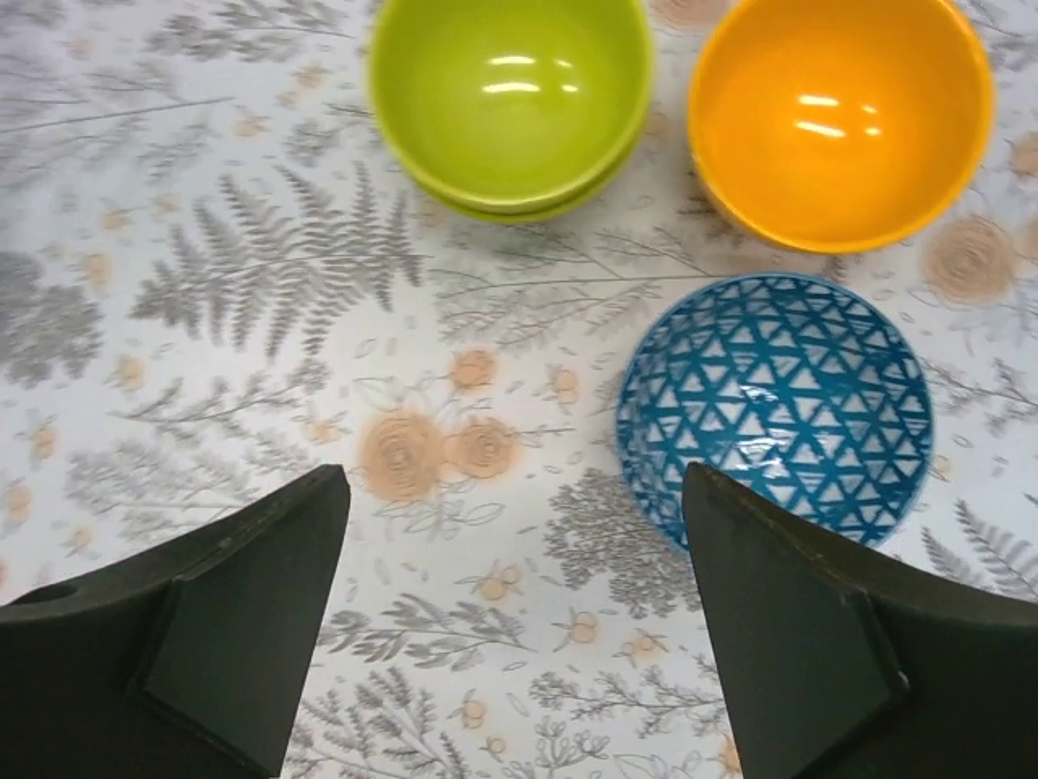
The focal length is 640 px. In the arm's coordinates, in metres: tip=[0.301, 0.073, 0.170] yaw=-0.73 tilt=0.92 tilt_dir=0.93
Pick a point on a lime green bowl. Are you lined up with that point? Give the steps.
Lime green bowl: at (510, 104)
Going straight down, the gripper lands at: (555, 450)
Error right in the picture ≈ -0.018 m
Error up in the picture ≈ 0.153 m
Picture right, in the arm's axes = (cos(yaw), sin(yaw)) = (cos(-0.73), sin(-0.73)) = (0.745, -0.667)
Picture up, in the arm's axes = (-sin(yaw), cos(yaw)) = (0.667, 0.745)
Move = error right × picture right + error up × picture up = -0.018 × (0.745, -0.667) + 0.153 × (0.667, 0.745) = (0.089, 0.126) m
Goal = tip + move = (0.301, 0.073) + (0.089, 0.126) = (0.390, 0.199) m
Distance to move = √(0.089² + 0.126²) = 0.154 m
Lined up (within 0.02 m)? 0.154 ≥ 0.02, so no
